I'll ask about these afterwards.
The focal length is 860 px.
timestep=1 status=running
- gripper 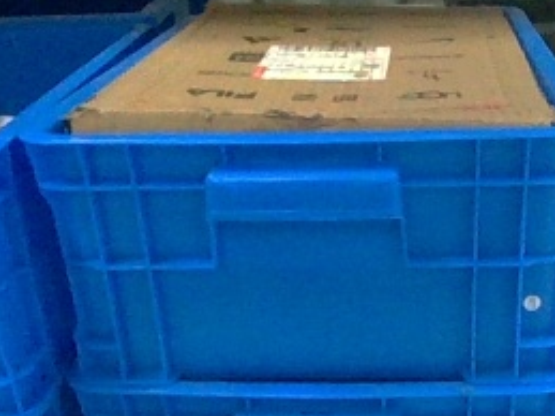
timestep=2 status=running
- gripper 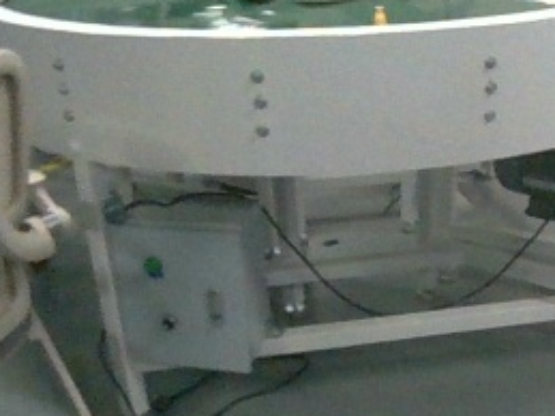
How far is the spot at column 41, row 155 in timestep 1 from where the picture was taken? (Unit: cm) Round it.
48
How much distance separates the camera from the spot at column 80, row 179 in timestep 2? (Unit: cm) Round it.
161
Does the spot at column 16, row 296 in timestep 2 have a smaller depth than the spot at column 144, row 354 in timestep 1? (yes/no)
no
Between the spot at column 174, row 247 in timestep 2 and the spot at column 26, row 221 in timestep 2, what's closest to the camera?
spot at column 26, row 221 in timestep 2
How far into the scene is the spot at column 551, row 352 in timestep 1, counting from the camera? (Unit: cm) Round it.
50
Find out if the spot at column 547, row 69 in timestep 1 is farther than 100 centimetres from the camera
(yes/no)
no
